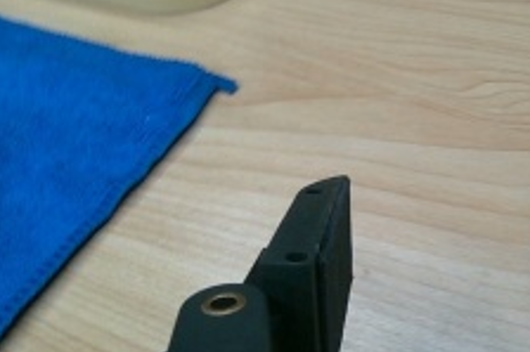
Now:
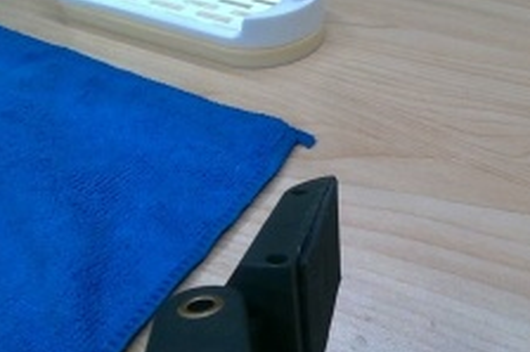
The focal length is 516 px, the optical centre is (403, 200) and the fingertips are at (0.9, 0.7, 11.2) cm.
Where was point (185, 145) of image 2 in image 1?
[89, 98]
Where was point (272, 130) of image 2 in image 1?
[186, 76]
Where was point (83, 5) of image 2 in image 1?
out of view
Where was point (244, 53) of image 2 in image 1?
out of view
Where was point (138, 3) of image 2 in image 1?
out of view
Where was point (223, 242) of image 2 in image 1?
[132, 199]
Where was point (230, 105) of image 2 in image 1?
[141, 53]
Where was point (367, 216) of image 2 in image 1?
[295, 161]
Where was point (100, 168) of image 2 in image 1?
out of view
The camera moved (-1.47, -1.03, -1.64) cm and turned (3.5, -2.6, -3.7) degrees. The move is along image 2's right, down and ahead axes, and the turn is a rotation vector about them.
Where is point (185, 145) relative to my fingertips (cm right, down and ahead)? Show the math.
Match in image 1: (89, 98)
Lens distortion: small
Corrected for the turn = (89, 98) rotated by (-3.5, 2.6, 3.7) degrees = (129, 114)
Parallax in x = 129 - 185 = -56 px
Pixels from centre = 129 - 403 = -274 px
Depth = (focal length * move right - pixels from centre * move ahead) / parallax = (516 * (-1.47) - (-274) * (-1.64)) / (-56) = (-758.52 - 449.36) / (-56) = -1207.88 / (-56) = 21.6 cm
Right of the camera = (x - centre x) * depth / focal length = (185 - 403) * 21.6 / 516 = -9.1 cm
Down from the camera = (y - centre y) * depth / focal length = (145 - 200) * 21.6 / 516 = -2.3 cm
From the fingertips = (right, down, depth) - fingertips = (-9.1, -2.3, 21.6) - (0.9, 0.7, 11.2) = (-10.0, -3.0, 10.4) cm
Between the fingers? no
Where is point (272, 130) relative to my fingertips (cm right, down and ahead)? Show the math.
Match in image 1: (186, 76)
Lens distortion: small
Corrected for the turn = (186, 76) rotated by (-3.5, 2.6, 3.7) degrees = (223, 98)
Parallax in x = 223 - 272 = -49 px
Pixels from centre = 223 - 403 = -180 px
Depth = (focal length * move right - pixels from centre * move ahead) / parallax = (516 * (-1.47) - (-180) * (-1.64)) / (-49) = (-758.52 - 295.2) / (-49) = -1053.72 / (-49) = 21.5 cm
Right of the camera = (x - centre x) * depth / focal length = (272 - 403) * 21.5 / 516 = -5.5 cm
Down from the camera = (y - centre y) * depth / focal length = (130 - 200) * 21.5 / 516 = -2.9 cm
From the fingertips = (right, down, depth) - fingertips = (-5.5, -2.9, 21.5) - (0.9, 0.7, 11.2) = (-6.4, -3.6, 10.3) cm
Between the fingers? no
